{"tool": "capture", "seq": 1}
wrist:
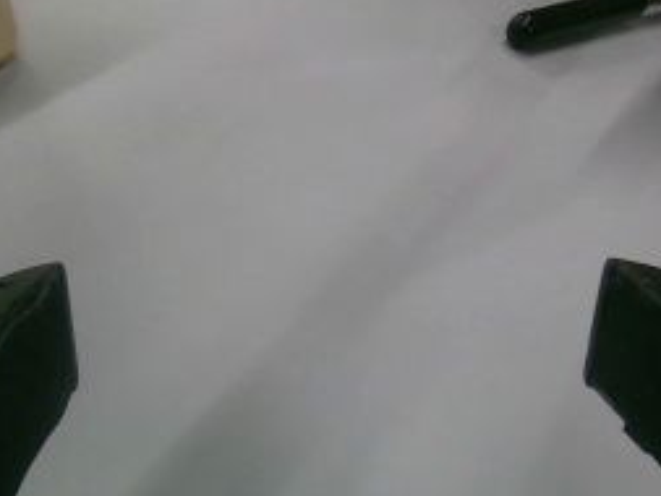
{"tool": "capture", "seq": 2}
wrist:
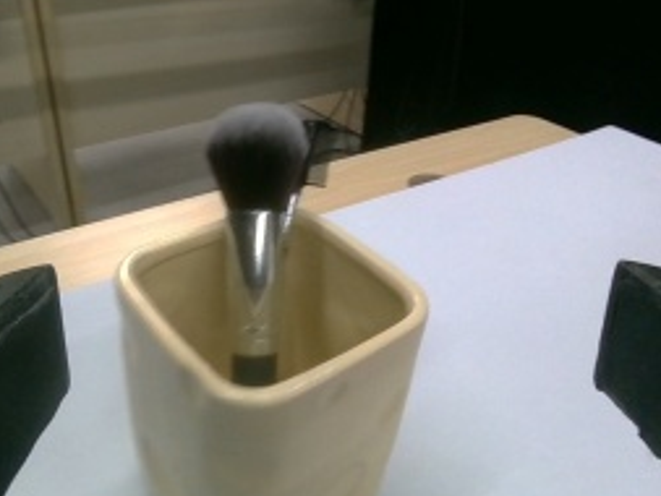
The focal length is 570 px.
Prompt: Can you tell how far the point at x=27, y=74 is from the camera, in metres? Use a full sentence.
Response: The point at x=27, y=74 lies at roughly 1.211 m from the camera.

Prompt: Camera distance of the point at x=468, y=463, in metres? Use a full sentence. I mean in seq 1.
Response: Seen from the camera, the point at x=468, y=463 lies at a depth of 0.155 m.

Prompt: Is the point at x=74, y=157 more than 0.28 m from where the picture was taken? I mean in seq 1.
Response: No.

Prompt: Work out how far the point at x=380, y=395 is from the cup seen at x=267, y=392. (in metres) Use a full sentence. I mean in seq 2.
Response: Measured in 3D, the distance from the point at x=380, y=395 to the cup seen at x=267, y=392 is 0.047 m.

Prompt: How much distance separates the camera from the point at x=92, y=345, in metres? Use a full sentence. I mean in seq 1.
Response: From the look of it, the point at x=92, y=345 is 0.154 m from the camera.

